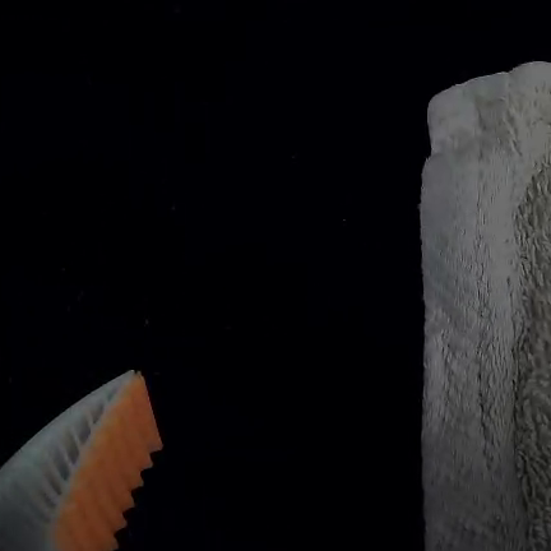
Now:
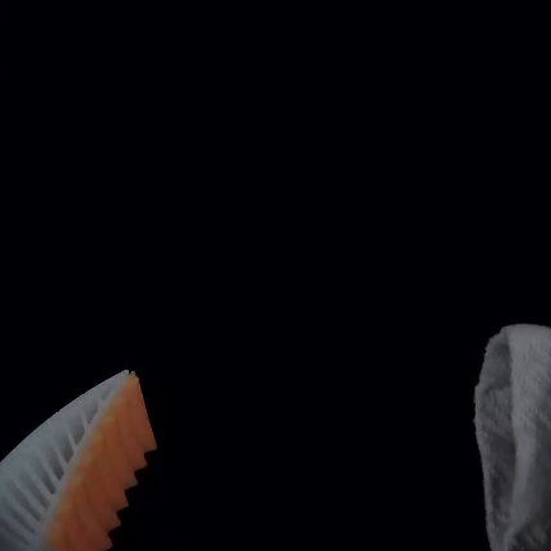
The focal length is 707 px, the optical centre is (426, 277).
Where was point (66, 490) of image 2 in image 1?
on the gripper
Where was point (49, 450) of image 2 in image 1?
on the gripper
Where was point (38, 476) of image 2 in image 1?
on the gripper
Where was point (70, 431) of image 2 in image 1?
on the gripper
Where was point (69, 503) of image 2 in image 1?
on the gripper
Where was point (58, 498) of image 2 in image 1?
on the gripper
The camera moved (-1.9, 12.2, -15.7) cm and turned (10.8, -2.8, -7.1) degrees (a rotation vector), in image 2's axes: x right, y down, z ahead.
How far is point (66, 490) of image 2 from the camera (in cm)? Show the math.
Same point in image 1: it moves with the camera, so can't triangulate
Depth by eye ≈ 9.0 cm
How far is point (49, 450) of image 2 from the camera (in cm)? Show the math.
Same point in image 1: it moves with the camera, so can't triangulate
Depth by eye ≈ 9.5 cm
